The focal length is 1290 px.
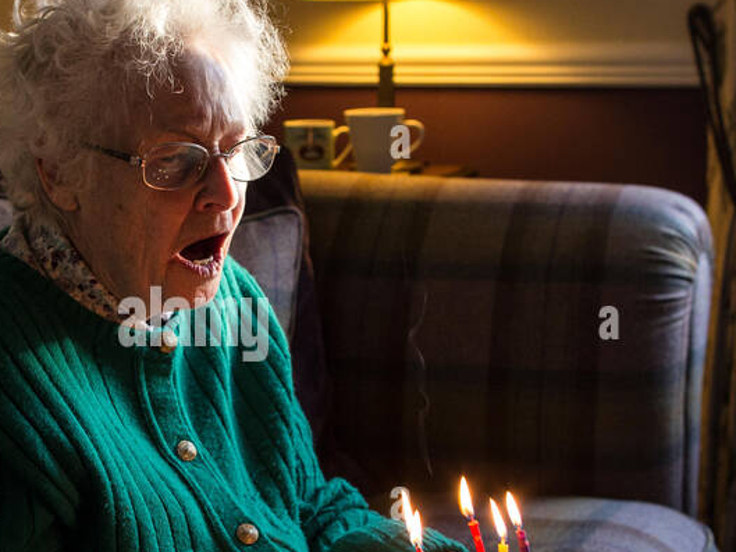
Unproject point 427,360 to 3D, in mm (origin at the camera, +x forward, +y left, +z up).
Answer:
(2065, -92, -136)

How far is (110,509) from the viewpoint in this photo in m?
1.11

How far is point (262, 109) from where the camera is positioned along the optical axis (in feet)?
4.67

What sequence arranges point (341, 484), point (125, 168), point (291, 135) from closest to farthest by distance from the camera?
point (125, 168), point (341, 484), point (291, 135)

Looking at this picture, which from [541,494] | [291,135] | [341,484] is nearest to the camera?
[341,484]

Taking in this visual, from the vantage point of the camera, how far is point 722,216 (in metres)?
2.70

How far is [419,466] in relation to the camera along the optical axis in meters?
2.08

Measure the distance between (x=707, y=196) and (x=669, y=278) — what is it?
2.77ft

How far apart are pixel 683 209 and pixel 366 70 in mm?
1160

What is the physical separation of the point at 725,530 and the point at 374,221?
108 cm

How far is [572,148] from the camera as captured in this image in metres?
2.93

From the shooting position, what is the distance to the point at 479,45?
299 centimetres

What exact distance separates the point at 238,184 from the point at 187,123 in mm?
88

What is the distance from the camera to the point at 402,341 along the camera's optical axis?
2.09m

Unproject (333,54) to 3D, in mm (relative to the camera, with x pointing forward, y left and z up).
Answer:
(3133, 89, 522)

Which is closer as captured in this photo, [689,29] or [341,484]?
[341,484]

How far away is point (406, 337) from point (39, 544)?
3.53 feet

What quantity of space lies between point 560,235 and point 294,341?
1.56 feet

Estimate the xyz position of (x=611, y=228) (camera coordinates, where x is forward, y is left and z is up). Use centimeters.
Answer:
(205, -37, 7)

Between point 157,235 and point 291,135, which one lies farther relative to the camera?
point 291,135

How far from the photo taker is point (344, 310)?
212 centimetres

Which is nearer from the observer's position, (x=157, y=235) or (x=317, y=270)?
(x=157, y=235)

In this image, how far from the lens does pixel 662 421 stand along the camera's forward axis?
2.00m
